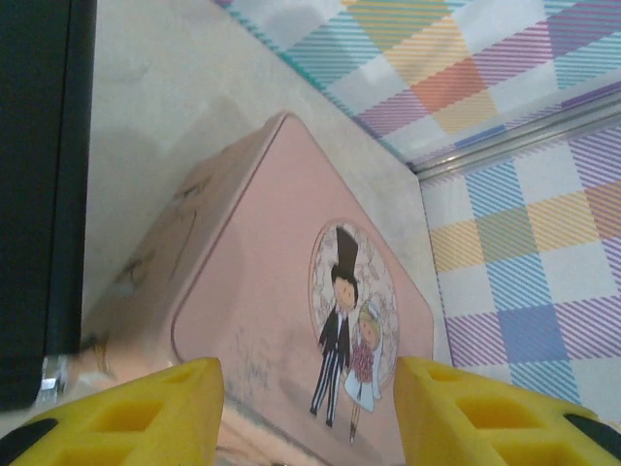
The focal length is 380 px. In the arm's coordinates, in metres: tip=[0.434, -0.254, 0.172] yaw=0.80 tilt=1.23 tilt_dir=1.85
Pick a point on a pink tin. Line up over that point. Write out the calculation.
Pink tin: pixel (282, 292)
Where the gripper would land: (149, 395)
Offset right in the image ≈ 0.062 m
Offset up in the image ≈ 0.054 m
Image right, in the arm's axes = (cos(yaw), sin(yaw)) = (cos(0.80), sin(0.80)) = (0.697, 0.717)
Image up, in the arm's axes = (-sin(yaw), cos(yaw)) = (-0.717, 0.697)
Move = offset right × image right + offset up × image up = 0.062 × (0.697, 0.717) + 0.054 × (-0.717, 0.697) = (0.004, 0.082) m
Target = tip + move = (0.434, -0.254) + (0.004, 0.082) = (0.438, -0.172) m
Distance to move = √(0.004² + 0.082²) = 0.082 m
Lined up already (within 0.02 m)? 0.082 ≥ 0.02, so no
